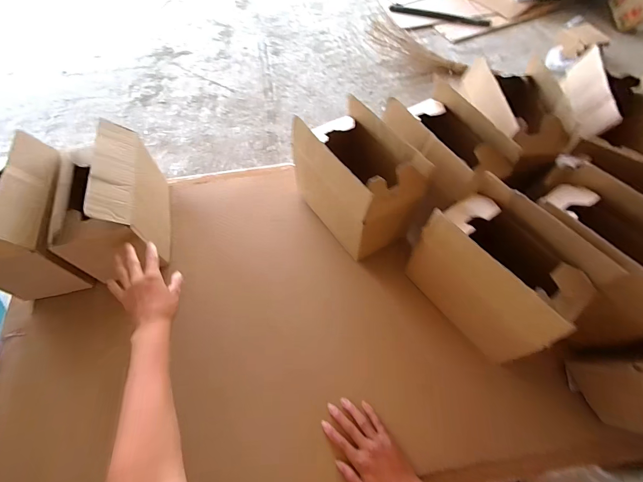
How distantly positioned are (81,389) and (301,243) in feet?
1.639

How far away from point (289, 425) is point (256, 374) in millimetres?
132

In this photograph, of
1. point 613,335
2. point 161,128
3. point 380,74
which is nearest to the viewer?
point 613,335

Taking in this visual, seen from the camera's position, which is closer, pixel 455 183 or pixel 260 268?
pixel 455 183

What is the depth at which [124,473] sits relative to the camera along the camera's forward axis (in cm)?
32.1

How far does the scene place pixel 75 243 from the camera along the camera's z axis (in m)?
0.546

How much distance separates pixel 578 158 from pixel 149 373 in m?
0.780

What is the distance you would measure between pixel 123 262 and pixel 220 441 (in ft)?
1.335

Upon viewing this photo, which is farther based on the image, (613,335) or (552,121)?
(552,121)

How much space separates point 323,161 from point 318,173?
4.5 cm

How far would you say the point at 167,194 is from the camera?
0.754m

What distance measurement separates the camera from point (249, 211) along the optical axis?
2.389ft

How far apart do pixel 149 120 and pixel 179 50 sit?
0.737 meters

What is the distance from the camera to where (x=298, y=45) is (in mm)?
2342

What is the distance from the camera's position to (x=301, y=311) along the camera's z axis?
0.755 meters

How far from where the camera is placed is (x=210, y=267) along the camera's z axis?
695 millimetres

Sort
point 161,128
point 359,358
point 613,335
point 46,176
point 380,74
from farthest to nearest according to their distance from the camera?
1. point 380,74
2. point 161,128
3. point 359,358
4. point 46,176
5. point 613,335

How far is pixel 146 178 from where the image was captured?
66.9cm

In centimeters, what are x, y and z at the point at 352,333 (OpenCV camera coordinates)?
(7.2, 21.6, 75.7)

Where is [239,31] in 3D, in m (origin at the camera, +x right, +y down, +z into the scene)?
(-0.608, -1.551, 2.398)

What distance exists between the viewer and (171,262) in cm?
68.7

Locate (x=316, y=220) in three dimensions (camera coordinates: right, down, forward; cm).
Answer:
(-1.2, -4.8, 75.0)

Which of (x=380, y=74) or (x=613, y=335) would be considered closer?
(x=613, y=335)
